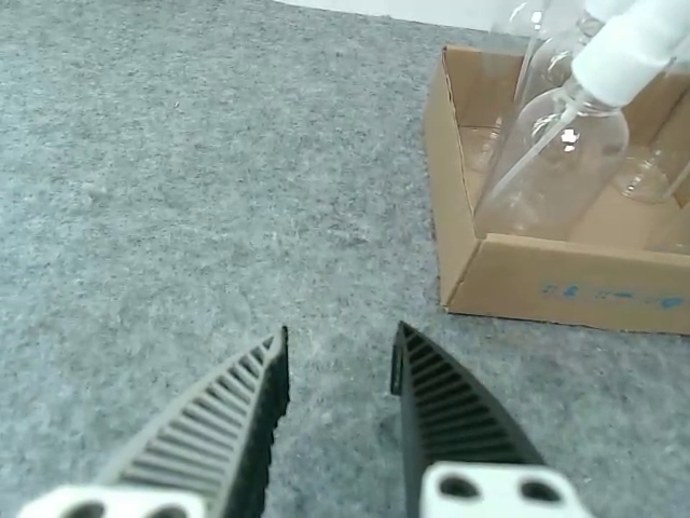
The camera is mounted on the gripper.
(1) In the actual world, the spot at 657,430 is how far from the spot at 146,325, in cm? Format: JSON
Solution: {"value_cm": 22.8}
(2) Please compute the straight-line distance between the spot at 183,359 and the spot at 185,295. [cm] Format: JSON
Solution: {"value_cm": 3.2}
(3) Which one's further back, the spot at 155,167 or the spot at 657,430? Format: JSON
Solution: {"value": "spot at 155,167"}
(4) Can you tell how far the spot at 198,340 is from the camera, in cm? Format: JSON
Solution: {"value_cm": 21.4}
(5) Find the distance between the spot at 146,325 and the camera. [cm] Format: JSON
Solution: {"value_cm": 21.5}
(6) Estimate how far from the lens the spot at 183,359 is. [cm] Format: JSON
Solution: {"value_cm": 20.8}
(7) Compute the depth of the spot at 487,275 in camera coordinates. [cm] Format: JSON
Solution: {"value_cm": 21.8}
